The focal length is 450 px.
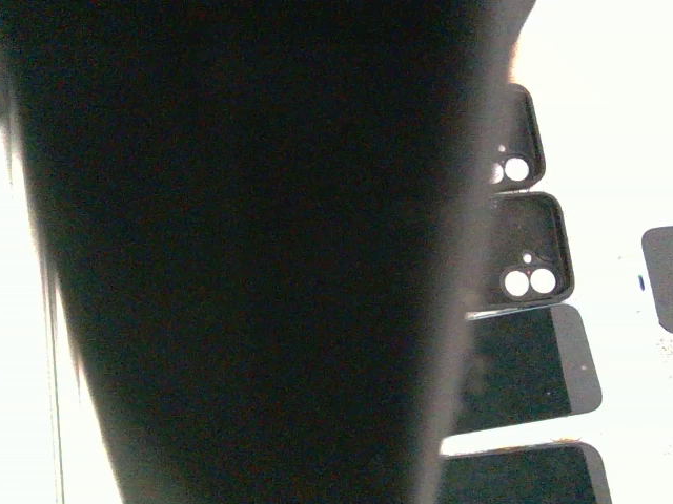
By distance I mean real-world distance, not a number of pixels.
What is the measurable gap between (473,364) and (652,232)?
148 millimetres

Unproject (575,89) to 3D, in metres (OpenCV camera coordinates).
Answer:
(0.170, -0.116, 0.337)

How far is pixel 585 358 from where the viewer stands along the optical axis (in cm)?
30.1

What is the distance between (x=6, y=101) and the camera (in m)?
0.319

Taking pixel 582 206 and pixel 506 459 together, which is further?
pixel 582 206

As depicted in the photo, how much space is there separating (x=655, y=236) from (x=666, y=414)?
11.5 centimetres

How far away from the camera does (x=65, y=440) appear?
29.2 centimetres

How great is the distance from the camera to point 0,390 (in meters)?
0.294

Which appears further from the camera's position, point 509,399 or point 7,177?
point 7,177

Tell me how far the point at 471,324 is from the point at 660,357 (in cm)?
12.6

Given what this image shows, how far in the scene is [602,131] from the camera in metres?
0.332

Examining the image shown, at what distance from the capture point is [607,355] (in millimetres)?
310

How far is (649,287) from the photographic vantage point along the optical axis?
30.9 centimetres

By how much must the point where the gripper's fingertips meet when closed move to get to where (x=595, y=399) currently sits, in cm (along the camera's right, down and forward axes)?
(17.0, 5.9, 20.3)

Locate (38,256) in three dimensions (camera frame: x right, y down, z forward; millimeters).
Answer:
(-216, 3, 308)

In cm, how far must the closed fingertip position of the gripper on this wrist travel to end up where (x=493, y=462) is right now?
24.4

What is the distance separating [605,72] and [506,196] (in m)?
0.120

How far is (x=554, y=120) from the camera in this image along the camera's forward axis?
0.333 metres

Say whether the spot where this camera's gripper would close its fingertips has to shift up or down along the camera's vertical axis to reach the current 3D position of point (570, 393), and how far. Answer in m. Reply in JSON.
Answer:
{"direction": "down", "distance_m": 0.055}

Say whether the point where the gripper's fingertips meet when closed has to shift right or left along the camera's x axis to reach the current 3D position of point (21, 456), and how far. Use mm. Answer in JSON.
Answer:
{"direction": "left", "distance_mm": 210}

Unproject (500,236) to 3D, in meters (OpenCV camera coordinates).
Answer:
(0.110, -0.010, 0.315)

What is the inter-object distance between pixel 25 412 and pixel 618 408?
39.8 cm

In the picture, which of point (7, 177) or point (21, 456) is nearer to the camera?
point (21, 456)

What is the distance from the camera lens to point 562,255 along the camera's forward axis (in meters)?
0.314

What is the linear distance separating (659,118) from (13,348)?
48.4cm
